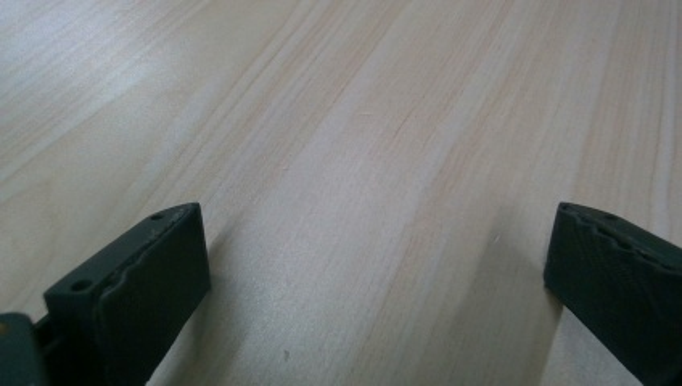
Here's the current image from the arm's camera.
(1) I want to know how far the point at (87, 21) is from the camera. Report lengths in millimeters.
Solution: 145 mm
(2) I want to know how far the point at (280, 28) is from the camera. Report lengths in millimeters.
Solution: 144 mm
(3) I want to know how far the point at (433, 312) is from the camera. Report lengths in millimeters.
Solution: 93 mm
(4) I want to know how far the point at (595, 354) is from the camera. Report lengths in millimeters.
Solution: 88 mm
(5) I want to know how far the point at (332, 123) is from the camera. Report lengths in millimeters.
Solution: 122 mm
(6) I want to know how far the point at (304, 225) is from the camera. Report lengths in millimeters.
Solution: 105 mm
